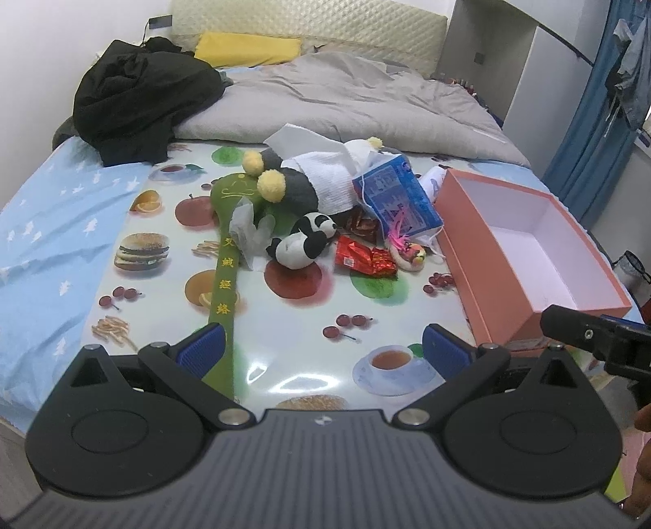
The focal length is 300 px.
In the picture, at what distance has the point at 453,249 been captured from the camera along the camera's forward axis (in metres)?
0.500

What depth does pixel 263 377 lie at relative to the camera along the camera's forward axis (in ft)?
1.084

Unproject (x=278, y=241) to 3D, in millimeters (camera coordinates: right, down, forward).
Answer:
(-71, -21, 461)

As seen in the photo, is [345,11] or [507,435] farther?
[345,11]

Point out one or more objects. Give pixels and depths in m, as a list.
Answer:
- yellow pillow (248, 47): 1.443 m
- small panda plush (305, 242): 0.427 m
- fruit-print mat (293, 322): 0.392 m
- grey duvet (346, 98): 0.903 m
- white cloth (326, 179): 0.473 m
- long green fabric hammer (224, 265): 0.402 m

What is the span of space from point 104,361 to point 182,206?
51.2 cm

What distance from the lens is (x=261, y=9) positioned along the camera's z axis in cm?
141.6

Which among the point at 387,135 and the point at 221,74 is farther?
the point at 221,74

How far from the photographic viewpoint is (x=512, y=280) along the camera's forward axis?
1.103 ft

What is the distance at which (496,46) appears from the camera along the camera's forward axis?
1.590m

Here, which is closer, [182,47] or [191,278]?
[191,278]

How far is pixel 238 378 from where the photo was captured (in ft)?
1.061

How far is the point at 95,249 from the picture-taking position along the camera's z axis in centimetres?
41.2

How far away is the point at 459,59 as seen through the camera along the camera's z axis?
177.1cm

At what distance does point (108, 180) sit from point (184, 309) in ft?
1.408

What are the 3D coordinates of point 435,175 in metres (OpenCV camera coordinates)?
(0.251, -0.179, 0.641)

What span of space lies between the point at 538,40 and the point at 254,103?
1920mm

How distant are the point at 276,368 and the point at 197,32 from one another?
206.3cm
